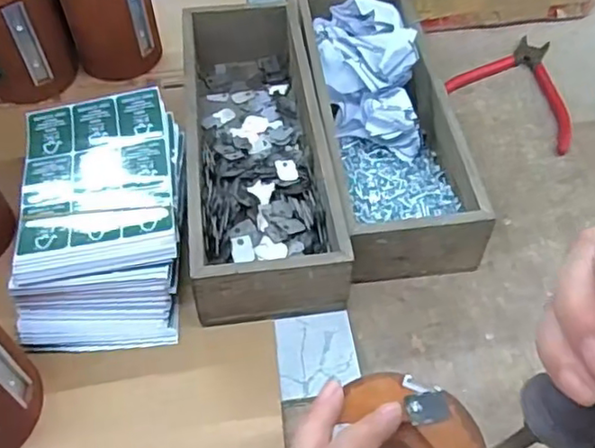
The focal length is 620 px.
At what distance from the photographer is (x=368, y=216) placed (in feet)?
1.450

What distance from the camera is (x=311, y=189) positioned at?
448mm

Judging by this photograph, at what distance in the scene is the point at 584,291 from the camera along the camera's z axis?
0.557ft

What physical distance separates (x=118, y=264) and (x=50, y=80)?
0.816 ft

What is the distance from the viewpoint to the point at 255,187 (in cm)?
45.0

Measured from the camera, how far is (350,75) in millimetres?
496

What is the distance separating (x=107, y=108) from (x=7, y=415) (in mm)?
228

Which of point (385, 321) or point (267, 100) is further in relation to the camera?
point (267, 100)

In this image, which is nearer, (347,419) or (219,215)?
(347,419)

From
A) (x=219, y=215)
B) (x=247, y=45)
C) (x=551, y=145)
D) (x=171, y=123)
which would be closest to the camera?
(x=219, y=215)

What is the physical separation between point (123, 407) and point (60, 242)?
0.371 ft

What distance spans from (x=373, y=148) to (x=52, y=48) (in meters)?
0.298

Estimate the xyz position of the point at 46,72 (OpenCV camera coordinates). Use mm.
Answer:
(-228, -137, 548)

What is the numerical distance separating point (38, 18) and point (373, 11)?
0.955 feet

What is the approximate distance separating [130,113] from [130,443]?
233 millimetres

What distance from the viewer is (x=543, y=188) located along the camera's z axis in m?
0.503

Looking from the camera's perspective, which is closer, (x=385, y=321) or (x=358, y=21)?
(x=385, y=321)

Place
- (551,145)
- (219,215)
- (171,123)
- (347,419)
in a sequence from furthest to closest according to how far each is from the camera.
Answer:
(551,145) → (171,123) → (219,215) → (347,419)

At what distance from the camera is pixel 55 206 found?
16.16 inches

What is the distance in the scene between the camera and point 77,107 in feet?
1.515

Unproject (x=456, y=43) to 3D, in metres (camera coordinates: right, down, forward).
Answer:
(0.159, -0.180, 0.619)

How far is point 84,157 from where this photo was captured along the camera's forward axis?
0.437 meters

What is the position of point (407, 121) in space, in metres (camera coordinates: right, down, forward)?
(0.086, -0.081, 0.486)
